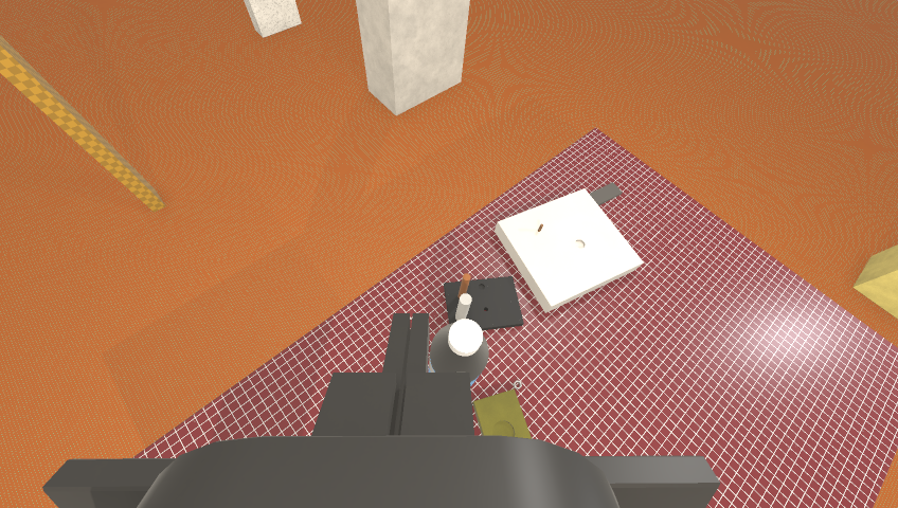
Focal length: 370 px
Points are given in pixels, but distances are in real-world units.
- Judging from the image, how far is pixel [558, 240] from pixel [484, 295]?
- 145 millimeters
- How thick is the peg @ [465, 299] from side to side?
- 15 millimeters
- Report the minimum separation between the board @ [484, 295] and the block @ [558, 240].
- 19 millimeters
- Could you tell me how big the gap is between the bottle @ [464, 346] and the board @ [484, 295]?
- 24 millimeters
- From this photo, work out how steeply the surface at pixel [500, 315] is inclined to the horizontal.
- 0 deg
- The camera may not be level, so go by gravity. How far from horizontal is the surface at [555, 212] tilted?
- 0 deg
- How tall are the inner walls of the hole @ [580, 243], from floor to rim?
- 5 millimeters
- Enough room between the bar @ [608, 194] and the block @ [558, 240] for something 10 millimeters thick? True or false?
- False
